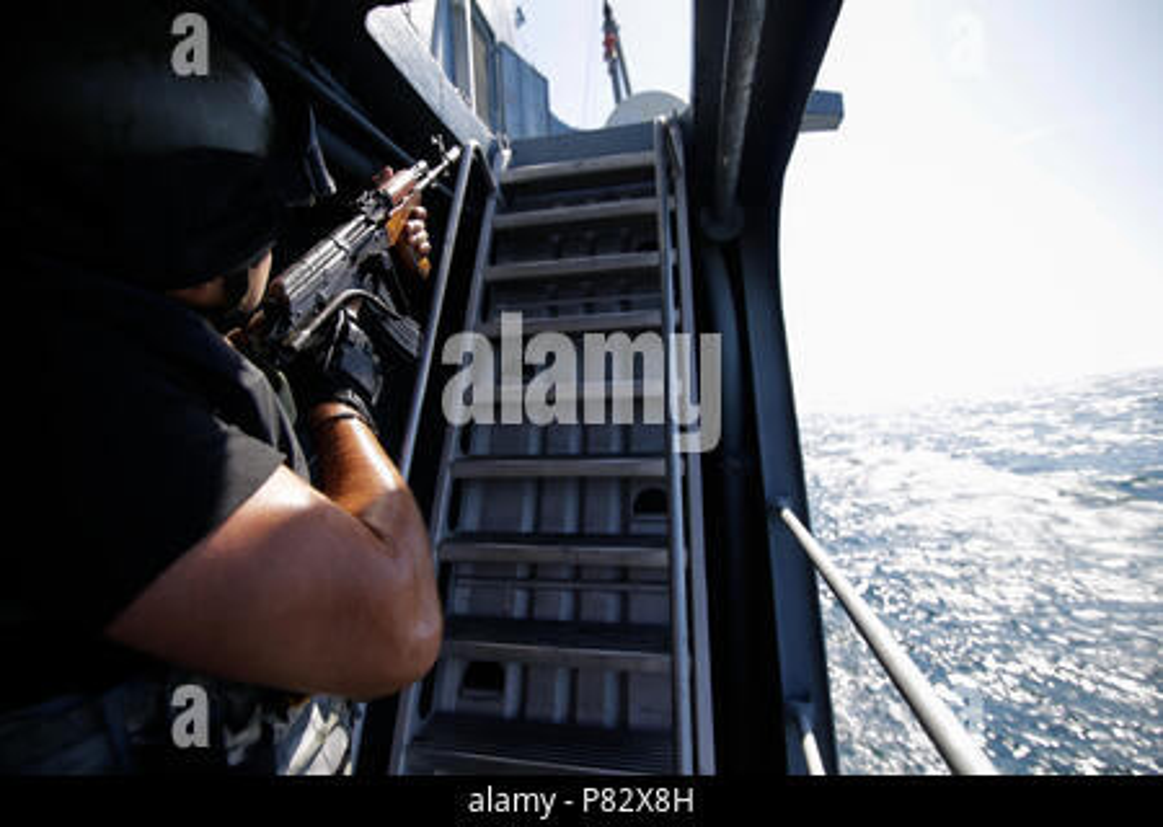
**Question:** Which is nearest the camera out of the black tactical glove at pixel [339, 370] and the assault rifle? Answer in JSON.
**Answer:** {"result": "black tactical glove"}

